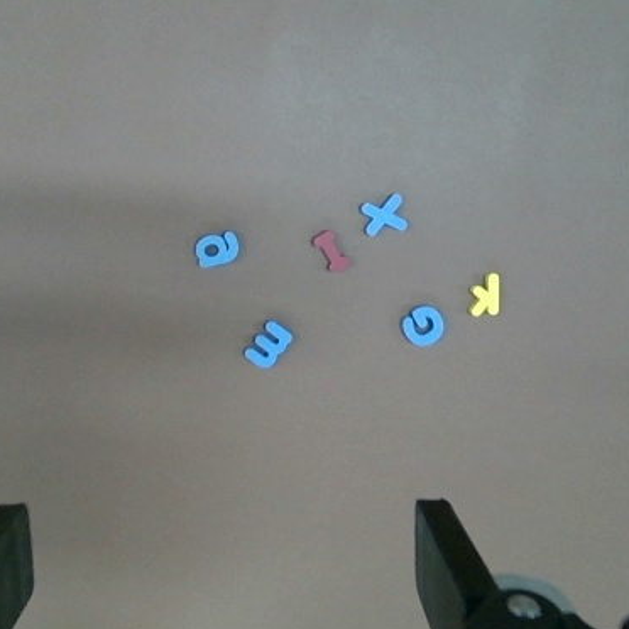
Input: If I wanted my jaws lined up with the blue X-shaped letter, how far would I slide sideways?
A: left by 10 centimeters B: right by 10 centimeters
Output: B
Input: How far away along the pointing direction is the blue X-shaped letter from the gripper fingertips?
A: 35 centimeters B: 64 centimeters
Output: A
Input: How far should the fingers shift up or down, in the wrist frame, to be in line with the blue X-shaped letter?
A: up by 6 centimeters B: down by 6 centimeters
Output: A
